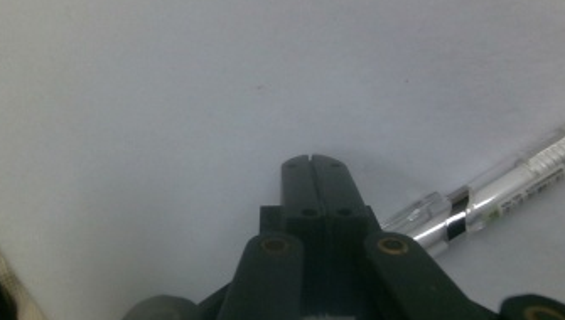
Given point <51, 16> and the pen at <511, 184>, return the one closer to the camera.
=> pen at <511, 184>
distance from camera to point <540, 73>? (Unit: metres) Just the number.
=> 0.113
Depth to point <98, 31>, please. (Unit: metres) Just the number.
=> 0.144
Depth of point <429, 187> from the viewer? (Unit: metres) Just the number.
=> 0.110
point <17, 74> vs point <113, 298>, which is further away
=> point <17, 74>
